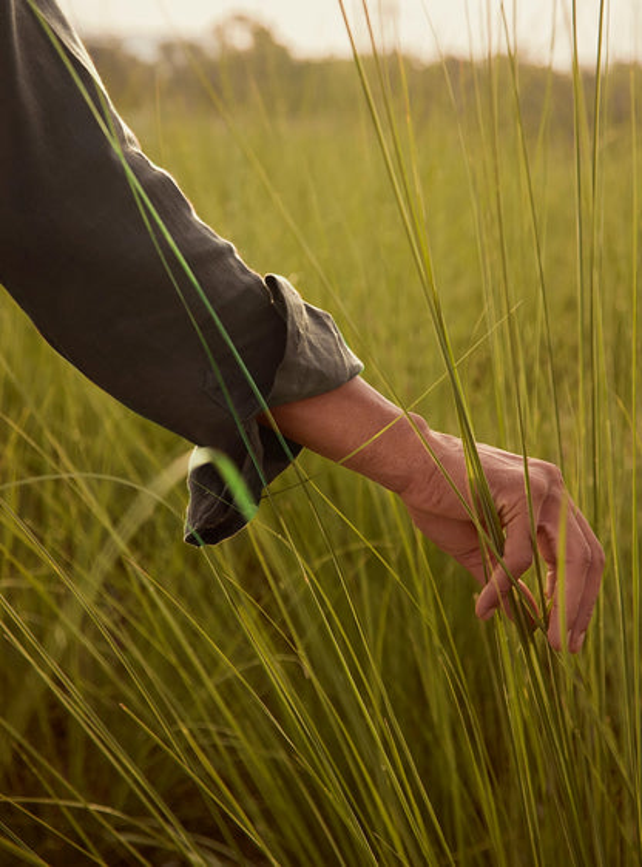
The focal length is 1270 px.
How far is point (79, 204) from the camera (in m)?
0.735
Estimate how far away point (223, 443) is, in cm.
82.3
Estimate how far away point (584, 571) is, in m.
0.799
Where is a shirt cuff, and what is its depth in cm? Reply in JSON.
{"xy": [256, 441], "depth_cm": 81.2}
